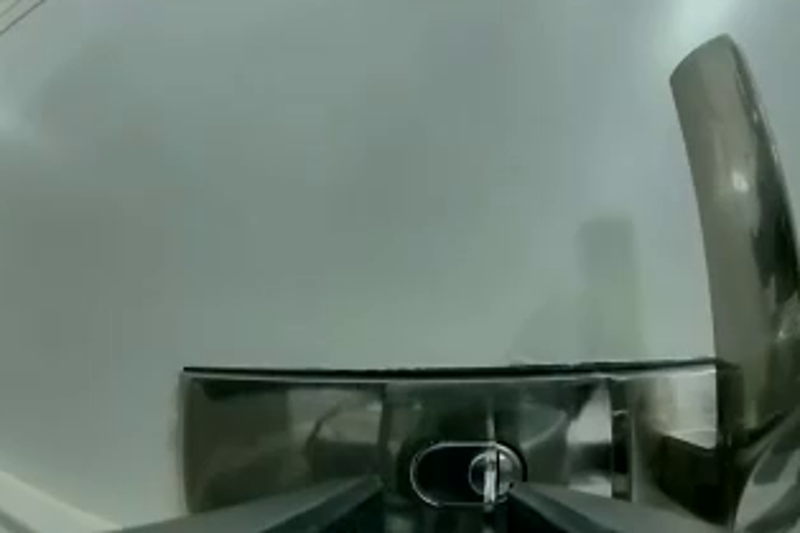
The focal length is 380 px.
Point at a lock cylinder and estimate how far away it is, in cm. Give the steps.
Location: (442, 470)
Endpoints: (408, 476), (523, 476)
Size in pixels = 523 − 408 = 115 px
Actual size ≈ 4.0 cm
Distance from the camera = focal length × actual size / size in pixels = 380 × 4.0 / 115 = 13.2 cm
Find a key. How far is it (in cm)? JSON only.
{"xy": [492, 470], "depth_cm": 12.6}
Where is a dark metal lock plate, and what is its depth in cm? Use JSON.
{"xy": [268, 432], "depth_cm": 13.7}
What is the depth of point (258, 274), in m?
0.16
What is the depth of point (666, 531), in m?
0.07
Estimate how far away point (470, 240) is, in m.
0.15
